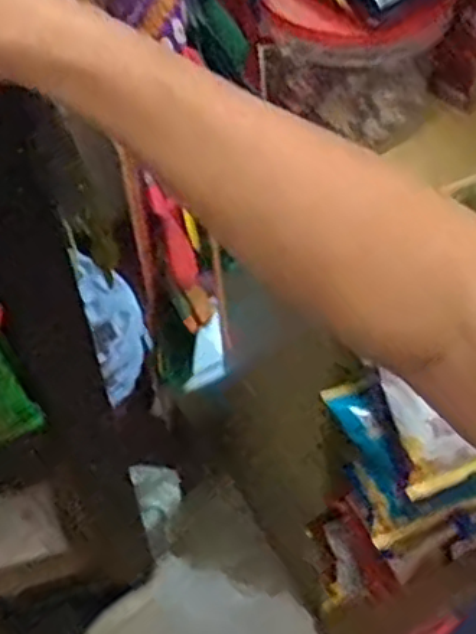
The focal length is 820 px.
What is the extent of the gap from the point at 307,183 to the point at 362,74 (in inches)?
15.52

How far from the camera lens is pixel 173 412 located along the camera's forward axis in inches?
55.64

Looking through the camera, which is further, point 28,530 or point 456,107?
point 28,530

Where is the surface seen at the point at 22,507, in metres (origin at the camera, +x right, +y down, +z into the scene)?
(-0.243, 0.215, 0.923)

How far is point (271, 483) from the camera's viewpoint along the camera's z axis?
141.5cm

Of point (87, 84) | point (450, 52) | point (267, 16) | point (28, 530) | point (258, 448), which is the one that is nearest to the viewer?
point (87, 84)

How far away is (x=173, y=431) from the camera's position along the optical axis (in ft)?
4.654

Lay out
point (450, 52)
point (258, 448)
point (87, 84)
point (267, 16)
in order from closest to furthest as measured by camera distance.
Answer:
point (87, 84) → point (267, 16) → point (450, 52) → point (258, 448)

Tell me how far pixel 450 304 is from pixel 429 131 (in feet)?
1.523

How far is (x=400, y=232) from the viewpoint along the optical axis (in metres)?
0.319

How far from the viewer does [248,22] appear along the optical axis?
1.938 ft

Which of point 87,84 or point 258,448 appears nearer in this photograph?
point 87,84

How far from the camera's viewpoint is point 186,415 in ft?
4.621

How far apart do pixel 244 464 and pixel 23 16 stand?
1.192 meters

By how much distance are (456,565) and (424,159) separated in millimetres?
632

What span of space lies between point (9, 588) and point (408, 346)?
707mm

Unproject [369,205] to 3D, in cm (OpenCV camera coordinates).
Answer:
(5.1, -4.3, 31.8)

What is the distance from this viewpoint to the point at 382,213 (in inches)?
12.50

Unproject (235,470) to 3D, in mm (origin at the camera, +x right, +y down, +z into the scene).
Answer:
(-4, 264, 1423)

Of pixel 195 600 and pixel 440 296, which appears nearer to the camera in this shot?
pixel 440 296

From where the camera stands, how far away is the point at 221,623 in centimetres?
76.9

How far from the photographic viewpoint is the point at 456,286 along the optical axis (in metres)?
0.321

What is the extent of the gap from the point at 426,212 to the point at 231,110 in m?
0.086
